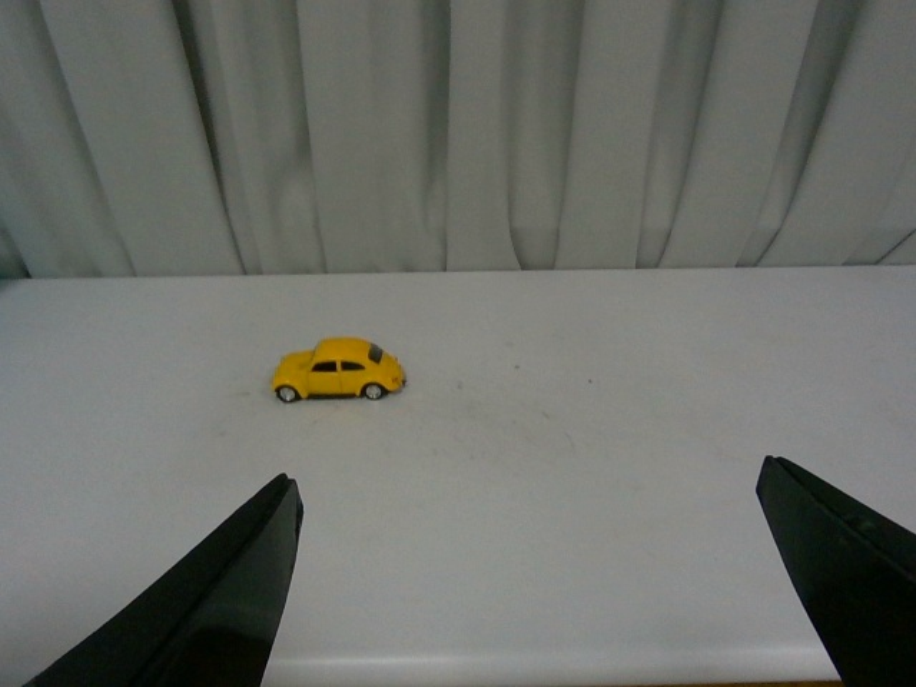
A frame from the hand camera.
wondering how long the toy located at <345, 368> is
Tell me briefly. The length of the toy located at <345, 368> is about 10.8 centimetres.
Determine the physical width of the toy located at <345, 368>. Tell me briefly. The physical width of the toy located at <345, 368> comes out to 5.2 centimetres.
